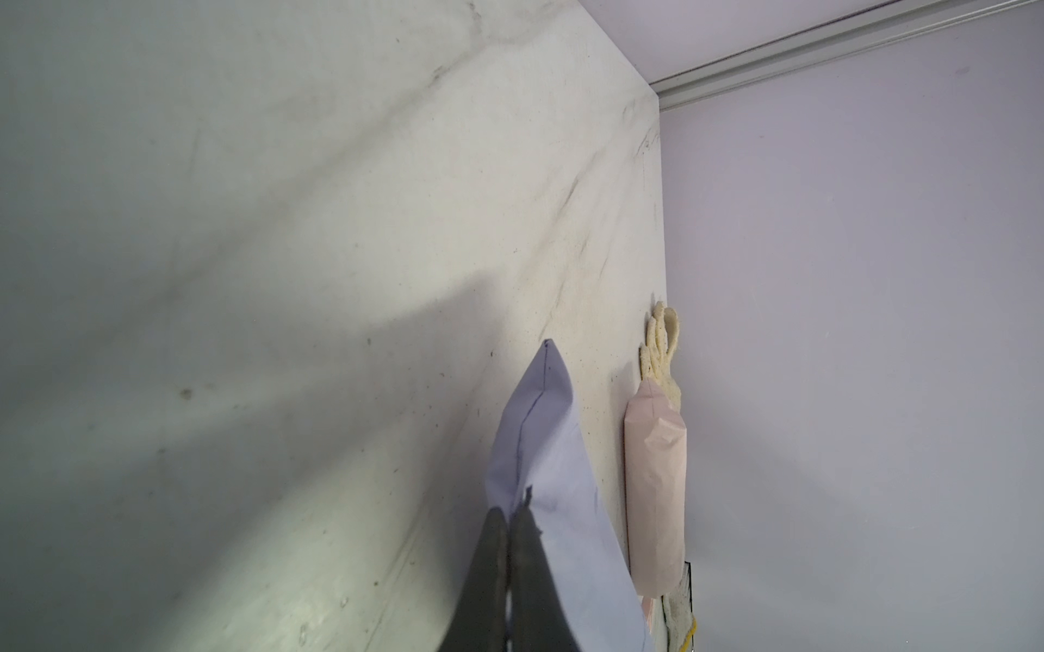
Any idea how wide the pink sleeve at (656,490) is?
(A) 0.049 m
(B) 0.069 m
A

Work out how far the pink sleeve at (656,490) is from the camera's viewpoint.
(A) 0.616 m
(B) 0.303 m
B

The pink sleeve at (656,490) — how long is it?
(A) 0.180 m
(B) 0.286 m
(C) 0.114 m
A

